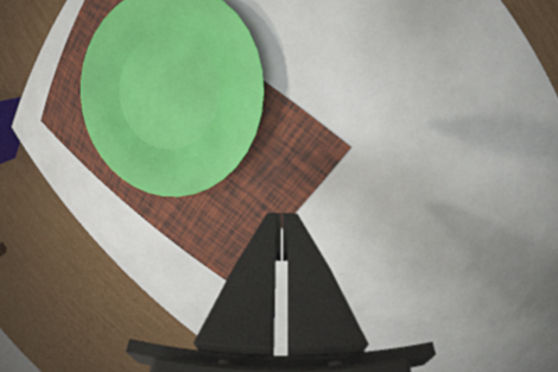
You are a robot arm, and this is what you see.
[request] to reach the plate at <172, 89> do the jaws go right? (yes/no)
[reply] no
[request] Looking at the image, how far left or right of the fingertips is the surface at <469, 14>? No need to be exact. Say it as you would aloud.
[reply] right one hundred sixty-one millimetres
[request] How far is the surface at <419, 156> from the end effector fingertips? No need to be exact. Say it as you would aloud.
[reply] one hundred fifty-nine millimetres
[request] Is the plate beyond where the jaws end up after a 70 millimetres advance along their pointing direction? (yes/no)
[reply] yes
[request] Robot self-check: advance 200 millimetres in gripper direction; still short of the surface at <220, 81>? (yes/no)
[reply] no
